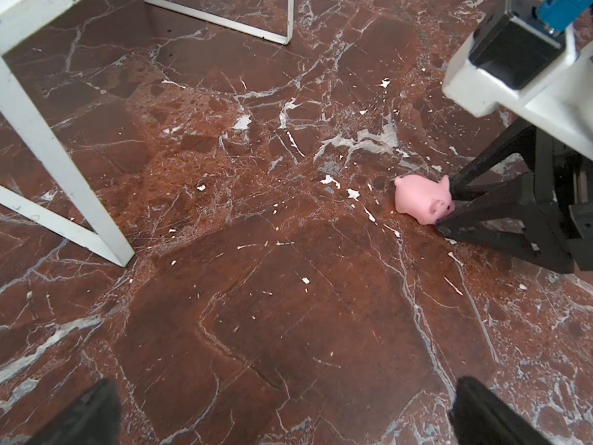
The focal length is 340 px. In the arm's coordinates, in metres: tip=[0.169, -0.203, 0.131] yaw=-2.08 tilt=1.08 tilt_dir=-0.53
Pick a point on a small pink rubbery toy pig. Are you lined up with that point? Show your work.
Small pink rubbery toy pig: at (424, 199)
Going straight down, the gripper lands at: (274, 432)
Gap right in the picture ≈ 0.113 m
Gap up in the picture ≈ 0.140 m
Picture right, in the arm's axes = (cos(yaw), sin(yaw)) = (cos(-2.08), sin(-2.08)) = (-0.487, -0.873)
Picture up, in the arm's axes = (-sin(yaw), cos(yaw)) = (0.873, -0.487)
Move = gap right · picture right + gap up · picture up = 0.113 · (-0.487, -0.873) + 0.140 · (0.873, -0.487) = (0.067, -0.167) m
New position = tip + move = (0.169, -0.203) + (0.067, -0.167) = (0.236, -0.370) m
Length of the move = √(0.067² + (-0.167)²) = 0.180 m
Lined up (within 0.02 m)? 0.180 ≥ 0.02, so no
